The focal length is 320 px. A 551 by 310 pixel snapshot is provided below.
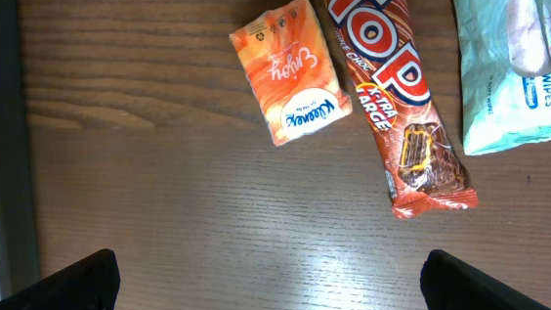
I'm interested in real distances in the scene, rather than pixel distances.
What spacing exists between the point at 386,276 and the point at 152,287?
185mm

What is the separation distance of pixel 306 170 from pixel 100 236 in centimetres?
17.6

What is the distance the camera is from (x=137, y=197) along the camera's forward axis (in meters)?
0.244

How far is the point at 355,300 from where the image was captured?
0.239 meters

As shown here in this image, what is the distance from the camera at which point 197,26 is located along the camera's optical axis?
0.213m

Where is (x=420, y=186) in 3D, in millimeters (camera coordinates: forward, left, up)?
(198, -90, -19)

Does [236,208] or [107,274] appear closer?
[107,274]

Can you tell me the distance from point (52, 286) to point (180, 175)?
16.9cm

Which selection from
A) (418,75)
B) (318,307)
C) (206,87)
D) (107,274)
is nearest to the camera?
(107,274)

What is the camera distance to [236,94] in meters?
0.219

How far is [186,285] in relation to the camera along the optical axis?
0.833 feet

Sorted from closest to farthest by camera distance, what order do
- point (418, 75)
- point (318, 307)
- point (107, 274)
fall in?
point (107, 274) → point (418, 75) → point (318, 307)

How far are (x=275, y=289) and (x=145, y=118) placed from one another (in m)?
0.163

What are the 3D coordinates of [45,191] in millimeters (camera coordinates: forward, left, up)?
(252, 187, -29)

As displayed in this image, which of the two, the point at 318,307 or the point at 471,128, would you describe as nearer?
the point at 471,128

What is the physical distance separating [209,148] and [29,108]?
14.6 cm

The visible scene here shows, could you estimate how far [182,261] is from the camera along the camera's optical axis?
250mm

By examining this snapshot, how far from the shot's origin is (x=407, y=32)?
17.8 centimetres

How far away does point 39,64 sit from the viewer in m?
0.231

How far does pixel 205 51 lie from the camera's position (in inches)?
8.51

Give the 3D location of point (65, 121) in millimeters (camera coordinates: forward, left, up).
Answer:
(238, 161, 25)

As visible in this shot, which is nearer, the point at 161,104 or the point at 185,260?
the point at 161,104

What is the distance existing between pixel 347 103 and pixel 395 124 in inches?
1.38
